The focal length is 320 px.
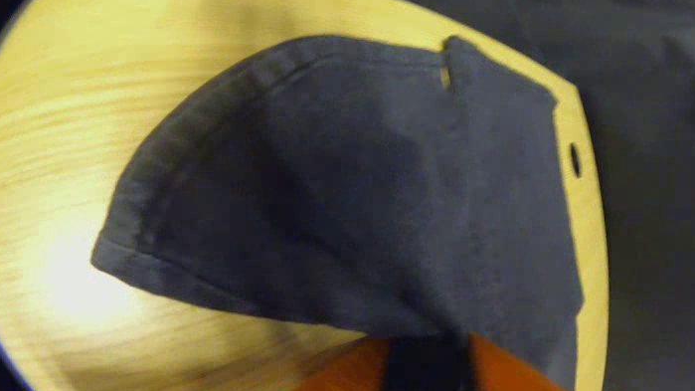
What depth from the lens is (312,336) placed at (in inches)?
5.28

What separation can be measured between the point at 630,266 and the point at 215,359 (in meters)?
0.673

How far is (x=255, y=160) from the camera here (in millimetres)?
131

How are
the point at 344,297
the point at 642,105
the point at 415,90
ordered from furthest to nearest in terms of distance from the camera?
the point at 642,105, the point at 415,90, the point at 344,297

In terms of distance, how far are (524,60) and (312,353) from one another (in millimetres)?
406

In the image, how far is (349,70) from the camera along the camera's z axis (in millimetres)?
160

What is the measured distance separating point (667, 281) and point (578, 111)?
1.365 feet

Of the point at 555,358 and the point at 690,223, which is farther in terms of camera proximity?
the point at 690,223

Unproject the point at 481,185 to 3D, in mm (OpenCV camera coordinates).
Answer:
(92, -8, 205)

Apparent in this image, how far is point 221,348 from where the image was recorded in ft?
0.373

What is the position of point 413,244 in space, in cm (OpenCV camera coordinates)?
(3.4, 2.9, 16.1)

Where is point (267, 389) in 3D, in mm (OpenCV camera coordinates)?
(-43, 97, 117)

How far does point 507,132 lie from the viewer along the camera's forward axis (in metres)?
0.239

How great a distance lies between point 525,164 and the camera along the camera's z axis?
249mm

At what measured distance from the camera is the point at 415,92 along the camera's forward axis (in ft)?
0.601

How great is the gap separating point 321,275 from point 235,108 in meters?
0.090

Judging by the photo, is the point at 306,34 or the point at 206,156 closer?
the point at 206,156

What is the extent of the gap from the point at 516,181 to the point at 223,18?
24.7 centimetres

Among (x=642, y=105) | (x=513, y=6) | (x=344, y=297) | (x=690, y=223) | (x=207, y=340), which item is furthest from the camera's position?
(x=513, y=6)

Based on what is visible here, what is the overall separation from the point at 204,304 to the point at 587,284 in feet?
1.603

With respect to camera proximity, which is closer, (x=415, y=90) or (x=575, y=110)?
(x=415, y=90)

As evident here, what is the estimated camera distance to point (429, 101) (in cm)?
18.9

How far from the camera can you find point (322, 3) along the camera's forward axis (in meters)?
0.155
